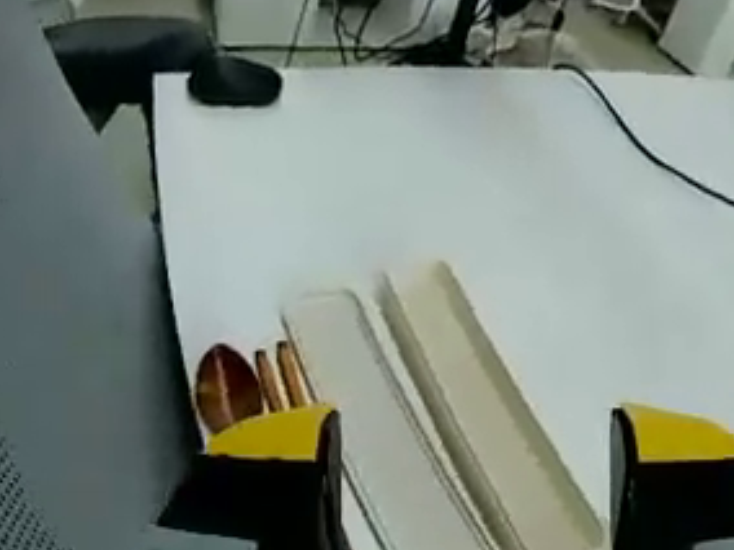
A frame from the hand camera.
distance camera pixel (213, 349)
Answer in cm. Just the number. 33.2
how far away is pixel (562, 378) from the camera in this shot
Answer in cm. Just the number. 37.9
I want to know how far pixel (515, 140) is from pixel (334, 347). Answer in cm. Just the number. 34.9
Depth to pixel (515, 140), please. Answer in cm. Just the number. 58.5
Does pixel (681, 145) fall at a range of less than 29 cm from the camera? no
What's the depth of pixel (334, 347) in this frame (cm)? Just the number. 37.0
